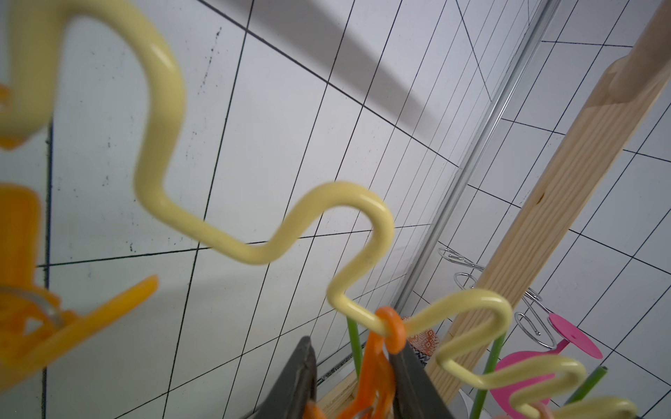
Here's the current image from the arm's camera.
> Would you say point (278,130) is behind point (189,41), depth-wise, from the camera's view?
yes
> distance point (160,263) and point (562,69)
They're about 0.752 meters apart.
> Of point (74,279) and point (562,69), which one is farther from the camera?
Point (562,69) is the farther one.
> Now find how far point (189,41) is from point (557,64).
I get 0.687 meters.
